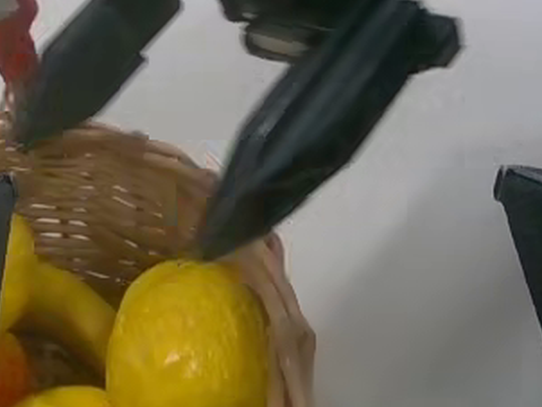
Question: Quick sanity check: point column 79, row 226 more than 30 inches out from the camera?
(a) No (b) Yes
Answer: (a)

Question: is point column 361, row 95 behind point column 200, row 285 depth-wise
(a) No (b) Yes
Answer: (a)

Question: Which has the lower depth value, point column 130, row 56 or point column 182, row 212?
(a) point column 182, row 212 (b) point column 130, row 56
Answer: (b)

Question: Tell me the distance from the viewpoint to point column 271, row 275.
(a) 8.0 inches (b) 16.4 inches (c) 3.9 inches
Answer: (a)

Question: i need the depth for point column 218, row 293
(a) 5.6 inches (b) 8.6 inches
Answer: (b)

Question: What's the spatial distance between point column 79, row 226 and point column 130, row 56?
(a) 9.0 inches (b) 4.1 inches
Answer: (b)

